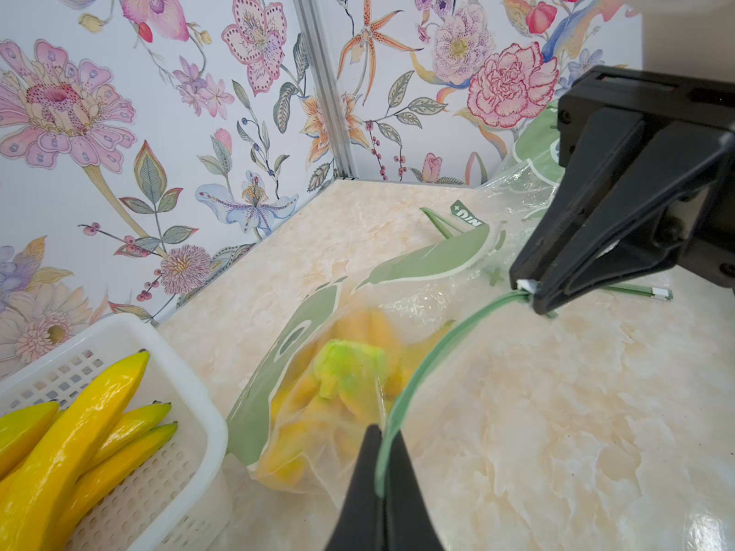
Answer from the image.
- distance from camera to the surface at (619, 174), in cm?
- ~12.1cm
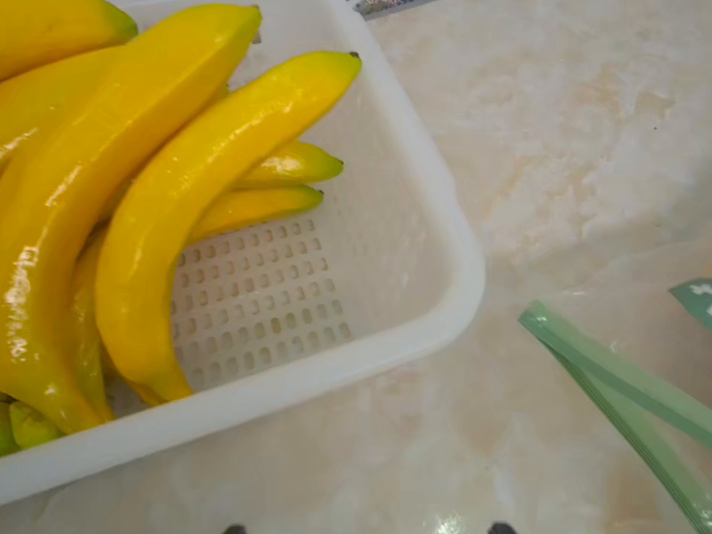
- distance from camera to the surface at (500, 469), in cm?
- ~24.6cm
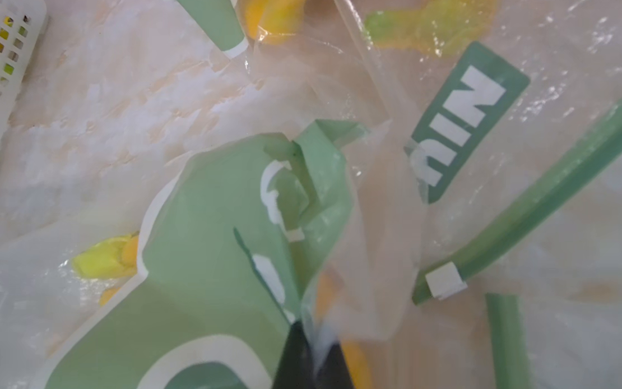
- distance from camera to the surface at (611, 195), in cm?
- ~16.2cm
